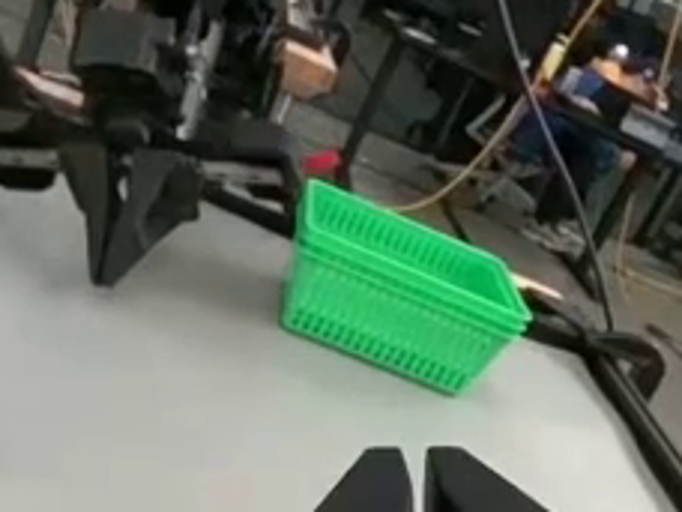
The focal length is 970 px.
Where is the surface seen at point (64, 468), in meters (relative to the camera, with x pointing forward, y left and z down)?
(0.401, 0.116, 0.090)

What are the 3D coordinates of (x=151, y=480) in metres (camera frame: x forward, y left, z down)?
(0.420, 0.084, 0.099)

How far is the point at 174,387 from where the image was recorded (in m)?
0.506

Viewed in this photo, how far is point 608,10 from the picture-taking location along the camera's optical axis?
167.55 inches

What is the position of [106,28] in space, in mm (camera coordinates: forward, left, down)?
(541, 128, -123)

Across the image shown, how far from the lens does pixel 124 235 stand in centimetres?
54.5

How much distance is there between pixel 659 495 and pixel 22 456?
43.1cm

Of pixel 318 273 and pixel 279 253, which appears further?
pixel 279 253

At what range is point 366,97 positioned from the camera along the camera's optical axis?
4.109 meters

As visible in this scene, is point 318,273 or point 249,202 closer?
point 318,273

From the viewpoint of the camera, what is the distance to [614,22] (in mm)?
4264

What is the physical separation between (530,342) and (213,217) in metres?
0.292

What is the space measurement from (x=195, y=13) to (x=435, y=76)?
358.9 centimetres

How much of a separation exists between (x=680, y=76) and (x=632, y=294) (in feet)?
3.256

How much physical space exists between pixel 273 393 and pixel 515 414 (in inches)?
8.03

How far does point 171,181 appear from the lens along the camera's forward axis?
0.552 m

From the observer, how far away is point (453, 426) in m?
0.601

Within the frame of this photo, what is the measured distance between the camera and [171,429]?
46.3 centimetres

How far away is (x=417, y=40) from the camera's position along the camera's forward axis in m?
4.019
